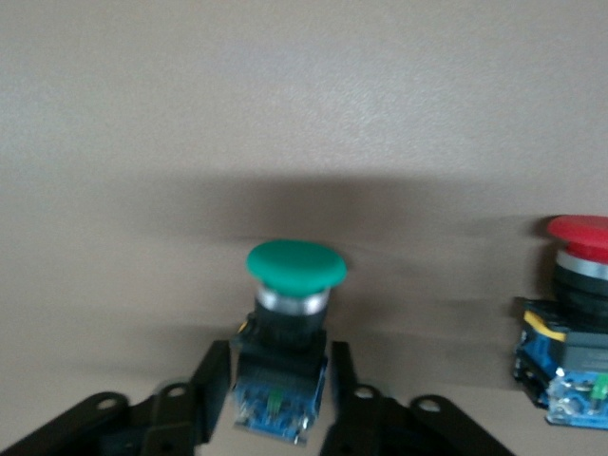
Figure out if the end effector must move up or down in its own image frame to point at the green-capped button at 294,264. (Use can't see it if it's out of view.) Up.
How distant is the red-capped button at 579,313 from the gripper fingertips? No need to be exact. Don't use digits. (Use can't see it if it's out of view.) One hundred twenty-one millimetres.
